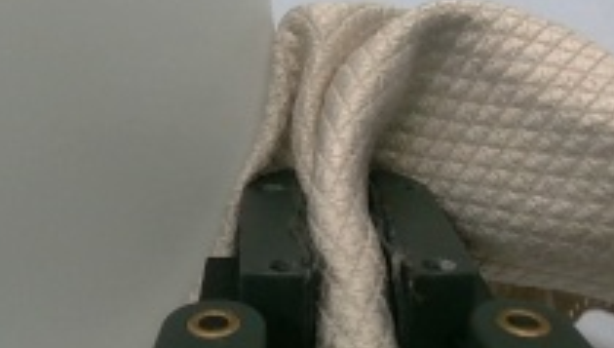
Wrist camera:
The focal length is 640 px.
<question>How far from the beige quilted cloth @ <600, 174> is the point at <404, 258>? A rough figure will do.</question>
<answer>Close to 3 centimeters.</answer>
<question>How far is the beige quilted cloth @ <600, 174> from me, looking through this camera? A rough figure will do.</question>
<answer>Roughly 9 centimeters from the viewpoint.</answer>
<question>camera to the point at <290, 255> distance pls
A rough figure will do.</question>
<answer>Roughly 8 centimeters.</answer>
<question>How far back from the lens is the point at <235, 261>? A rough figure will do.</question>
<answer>The camera is 9 centimeters from the point at <235, 261>.</answer>
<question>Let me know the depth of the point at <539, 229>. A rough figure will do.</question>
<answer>Estimated at 9 centimeters.</answer>
